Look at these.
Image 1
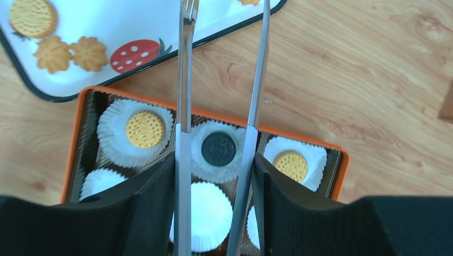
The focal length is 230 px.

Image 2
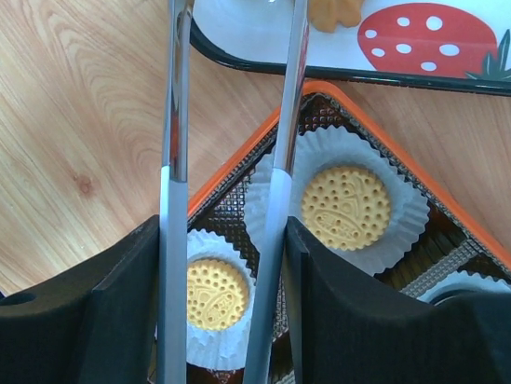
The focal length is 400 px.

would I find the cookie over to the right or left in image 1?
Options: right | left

left

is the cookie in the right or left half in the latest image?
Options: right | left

right

